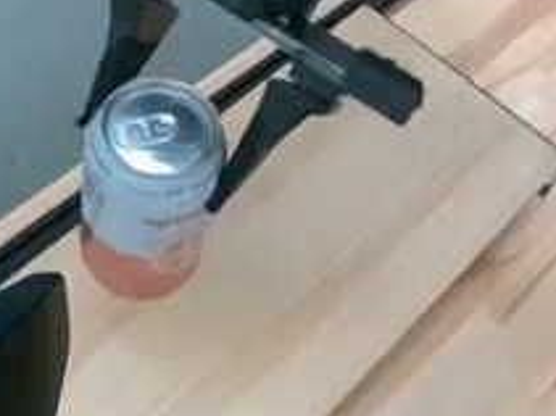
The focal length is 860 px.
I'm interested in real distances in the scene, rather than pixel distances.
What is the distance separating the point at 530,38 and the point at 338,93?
41.7 centimetres

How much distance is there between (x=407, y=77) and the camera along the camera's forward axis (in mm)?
364

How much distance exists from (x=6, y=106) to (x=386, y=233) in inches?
47.62

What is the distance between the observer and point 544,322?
60.0 cm

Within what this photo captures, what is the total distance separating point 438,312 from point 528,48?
0.263 m

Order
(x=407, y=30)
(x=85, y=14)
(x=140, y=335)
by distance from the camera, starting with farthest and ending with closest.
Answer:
(x=85, y=14), (x=407, y=30), (x=140, y=335)

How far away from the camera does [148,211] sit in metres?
0.389

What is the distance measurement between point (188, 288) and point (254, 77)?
0.590 ft

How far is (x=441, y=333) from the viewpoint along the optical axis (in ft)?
1.929

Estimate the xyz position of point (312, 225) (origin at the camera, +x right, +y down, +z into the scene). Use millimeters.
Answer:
(23, 11, 570)

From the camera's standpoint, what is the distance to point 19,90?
1629mm

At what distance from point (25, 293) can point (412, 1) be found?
674mm

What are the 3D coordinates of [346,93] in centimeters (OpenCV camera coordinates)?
(2.9, -5.0, 36.7)

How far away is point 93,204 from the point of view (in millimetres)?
411

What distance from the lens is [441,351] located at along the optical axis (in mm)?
582

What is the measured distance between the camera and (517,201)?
595 mm

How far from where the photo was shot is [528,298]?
607 mm

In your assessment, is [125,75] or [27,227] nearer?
[125,75]

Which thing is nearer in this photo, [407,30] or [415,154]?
[415,154]

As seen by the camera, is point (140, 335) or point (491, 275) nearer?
point (140, 335)

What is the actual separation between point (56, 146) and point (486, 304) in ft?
3.728

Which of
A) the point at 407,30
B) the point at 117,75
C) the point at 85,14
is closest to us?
the point at 117,75

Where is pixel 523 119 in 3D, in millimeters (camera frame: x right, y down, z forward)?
(197, -71, 685)
